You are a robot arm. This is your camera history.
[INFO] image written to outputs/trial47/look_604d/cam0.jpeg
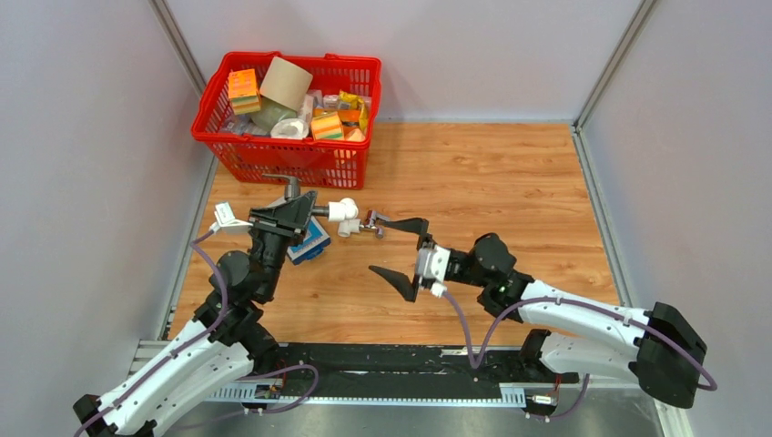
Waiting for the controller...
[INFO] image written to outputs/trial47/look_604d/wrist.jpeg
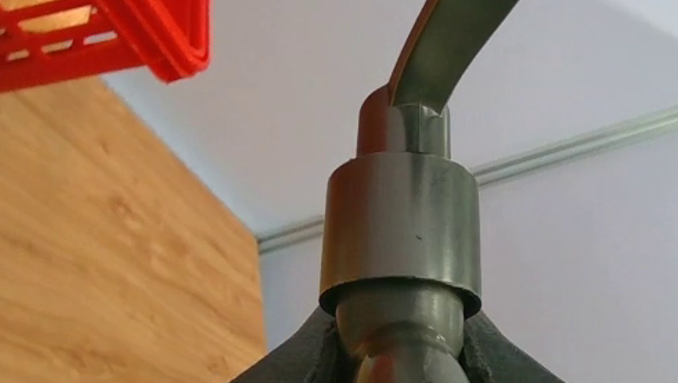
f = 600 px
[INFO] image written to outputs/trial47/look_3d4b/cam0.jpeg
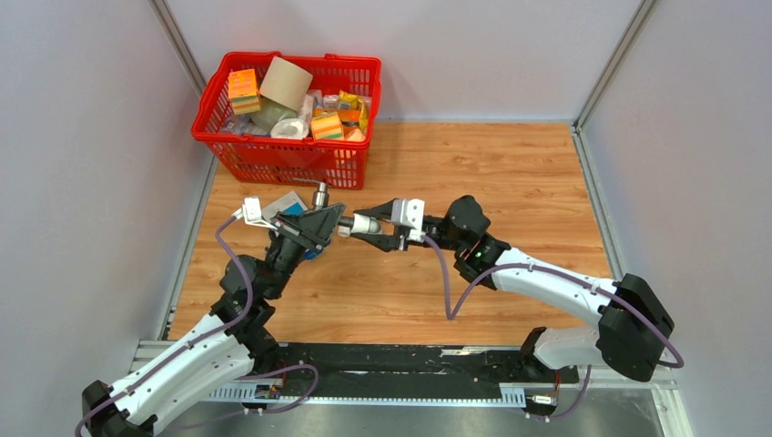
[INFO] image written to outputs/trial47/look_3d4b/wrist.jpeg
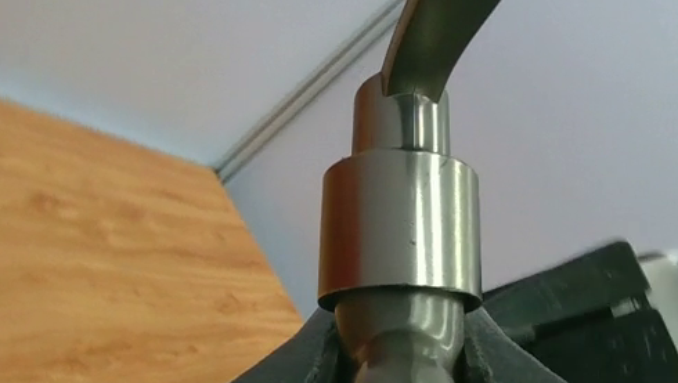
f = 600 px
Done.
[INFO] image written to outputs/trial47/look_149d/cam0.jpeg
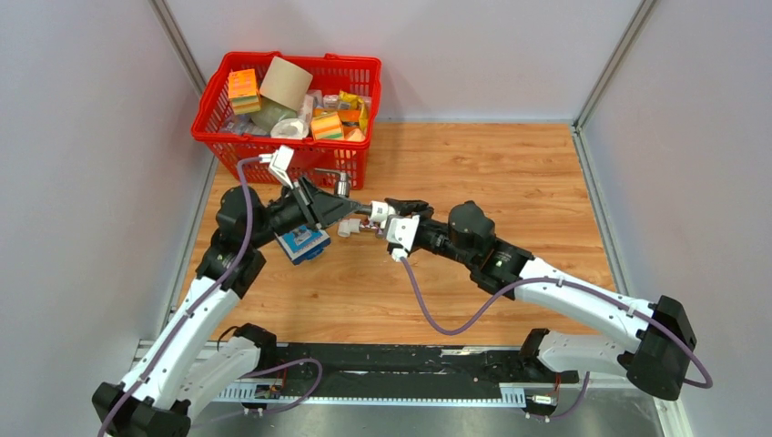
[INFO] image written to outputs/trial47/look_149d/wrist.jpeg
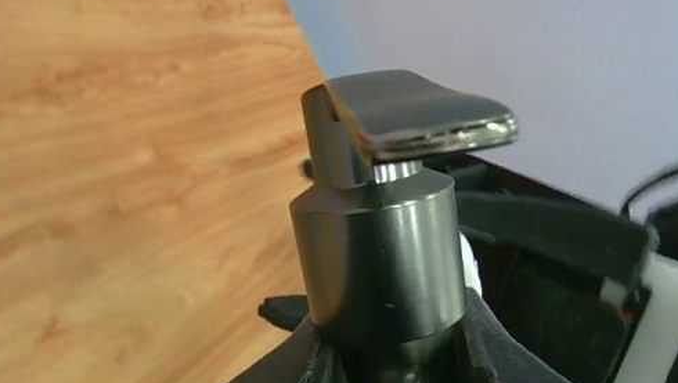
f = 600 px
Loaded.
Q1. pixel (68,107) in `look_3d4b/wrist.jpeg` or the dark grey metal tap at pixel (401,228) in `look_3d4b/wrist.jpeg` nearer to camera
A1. The dark grey metal tap at pixel (401,228) in `look_3d4b/wrist.jpeg`

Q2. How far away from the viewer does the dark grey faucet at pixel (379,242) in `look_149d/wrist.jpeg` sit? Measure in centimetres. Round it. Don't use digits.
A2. Ten centimetres

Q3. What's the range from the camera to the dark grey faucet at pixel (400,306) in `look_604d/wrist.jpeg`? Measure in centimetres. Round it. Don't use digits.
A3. Ten centimetres

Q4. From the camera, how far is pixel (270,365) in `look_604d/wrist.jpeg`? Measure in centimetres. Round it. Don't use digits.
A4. Nine centimetres

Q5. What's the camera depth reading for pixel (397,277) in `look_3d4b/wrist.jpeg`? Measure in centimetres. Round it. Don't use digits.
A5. Ten centimetres

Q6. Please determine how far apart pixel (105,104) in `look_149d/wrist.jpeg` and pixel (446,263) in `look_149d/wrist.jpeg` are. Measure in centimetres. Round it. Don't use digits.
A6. Forty-nine centimetres

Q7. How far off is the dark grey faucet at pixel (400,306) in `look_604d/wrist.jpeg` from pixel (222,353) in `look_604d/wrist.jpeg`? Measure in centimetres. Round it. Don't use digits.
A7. Seventy-four centimetres

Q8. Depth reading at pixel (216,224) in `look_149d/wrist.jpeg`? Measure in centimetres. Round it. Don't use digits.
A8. Fifty-seven centimetres

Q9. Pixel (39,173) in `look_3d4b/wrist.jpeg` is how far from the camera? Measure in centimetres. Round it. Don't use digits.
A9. Sixty-six centimetres

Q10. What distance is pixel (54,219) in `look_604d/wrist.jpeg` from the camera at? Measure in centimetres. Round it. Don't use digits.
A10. Fifty-seven centimetres

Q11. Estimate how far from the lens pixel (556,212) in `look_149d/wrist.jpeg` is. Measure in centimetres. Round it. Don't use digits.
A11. Twenty centimetres

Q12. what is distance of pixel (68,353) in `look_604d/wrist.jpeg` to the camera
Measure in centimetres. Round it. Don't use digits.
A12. Fifty-three centimetres

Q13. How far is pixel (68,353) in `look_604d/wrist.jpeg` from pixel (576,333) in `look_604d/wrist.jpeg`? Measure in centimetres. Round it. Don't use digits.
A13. Sixty-seven centimetres

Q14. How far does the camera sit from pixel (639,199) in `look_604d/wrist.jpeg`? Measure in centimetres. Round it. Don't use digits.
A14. Ninety-two centimetres

